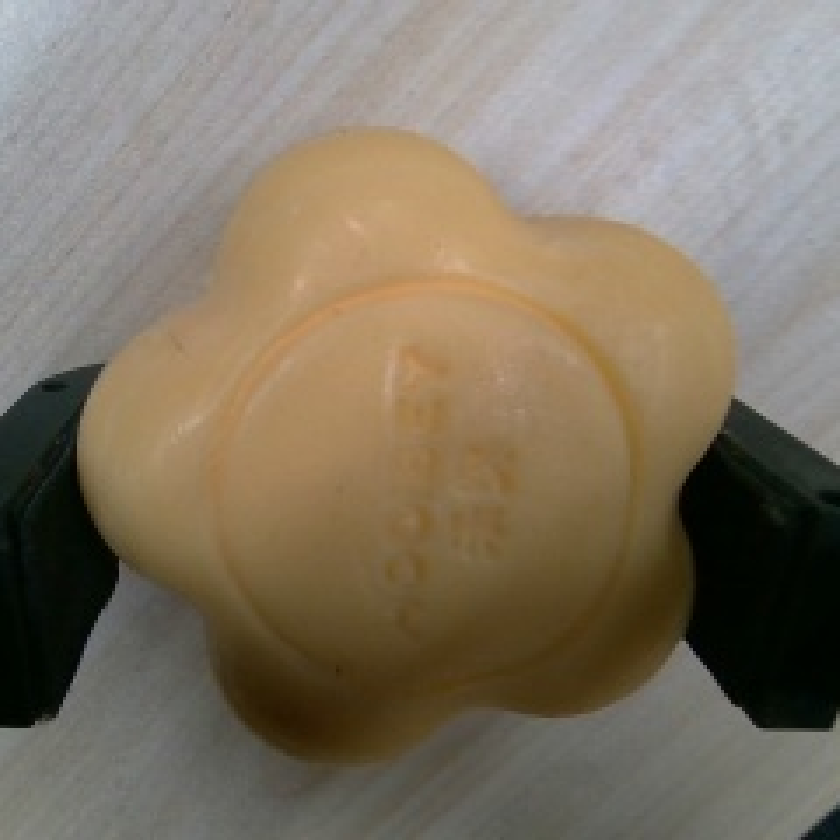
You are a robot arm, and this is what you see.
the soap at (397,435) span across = 0.06 meters.
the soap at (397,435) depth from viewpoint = 0.07 meters.
